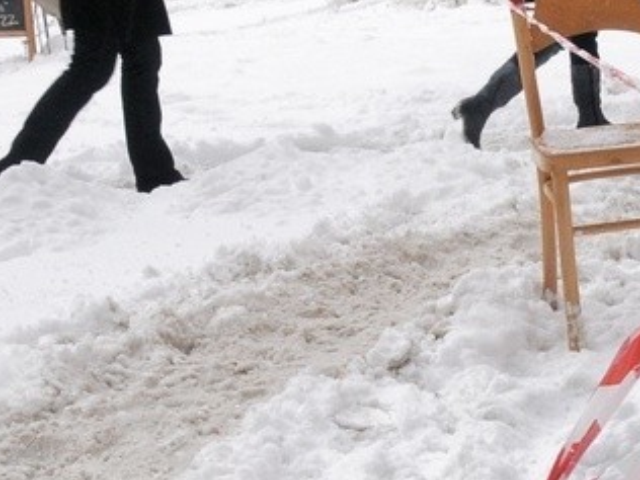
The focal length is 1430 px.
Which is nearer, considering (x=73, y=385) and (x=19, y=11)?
(x=73, y=385)

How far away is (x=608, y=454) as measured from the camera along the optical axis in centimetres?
342

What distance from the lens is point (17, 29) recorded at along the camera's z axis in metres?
13.1

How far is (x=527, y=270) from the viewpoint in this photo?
484 centimetres

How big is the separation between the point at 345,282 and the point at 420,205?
42.1 inches

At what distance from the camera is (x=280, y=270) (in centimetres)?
535

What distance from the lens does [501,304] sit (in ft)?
14.7

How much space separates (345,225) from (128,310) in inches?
46.5

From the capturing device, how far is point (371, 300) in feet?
16.2

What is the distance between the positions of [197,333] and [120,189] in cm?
202

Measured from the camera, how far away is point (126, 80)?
21.2ft

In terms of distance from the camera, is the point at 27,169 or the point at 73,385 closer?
the point at 73,385

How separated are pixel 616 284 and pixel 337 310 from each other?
37.1 inches

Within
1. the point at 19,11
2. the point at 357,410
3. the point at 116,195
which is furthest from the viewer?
the point at 19,11

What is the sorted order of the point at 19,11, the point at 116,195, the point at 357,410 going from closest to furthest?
the point at 357,410 < the point at 116,195 < the point at 19,11

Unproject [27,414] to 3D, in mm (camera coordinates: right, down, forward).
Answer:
(-817, 488, 4192)

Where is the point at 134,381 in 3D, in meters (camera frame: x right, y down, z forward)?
(-0.55, 0.42, 4.40)

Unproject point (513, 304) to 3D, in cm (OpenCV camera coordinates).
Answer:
(61, 21, 450)

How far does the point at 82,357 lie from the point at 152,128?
7.06 feet

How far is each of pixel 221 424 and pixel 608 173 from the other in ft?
4.41

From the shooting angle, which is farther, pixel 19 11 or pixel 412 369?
pixel 19 11

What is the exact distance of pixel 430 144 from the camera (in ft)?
23.1

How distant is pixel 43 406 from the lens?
4242mm
